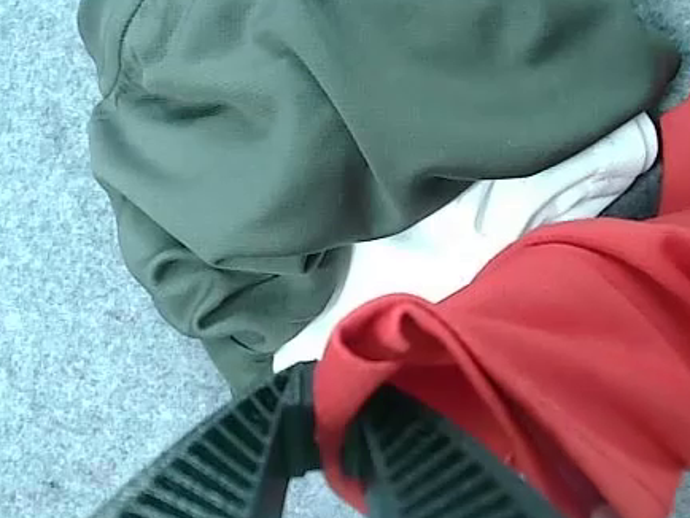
viewer distance to pixel (212, 493):
9.6 cm
depth at pixel (175, 123):
26.0 cm
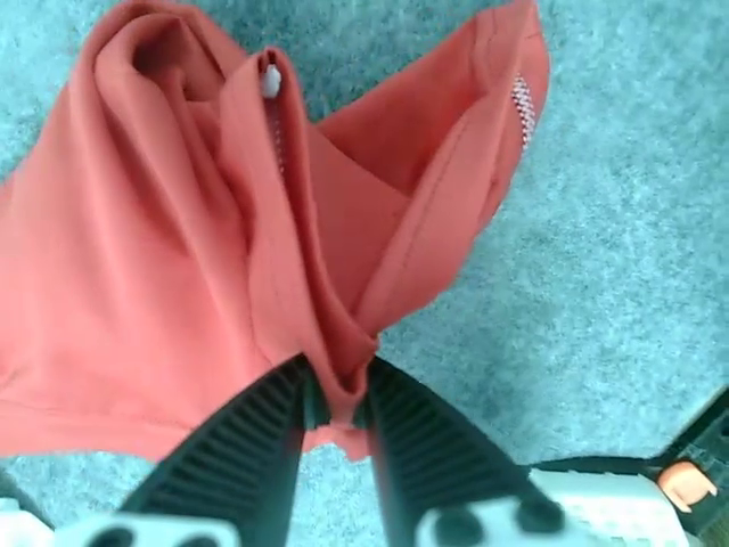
viewer distance to pixel (693, 211):
19.3 cm
depth at pixel (696, 51):
17.7 cm
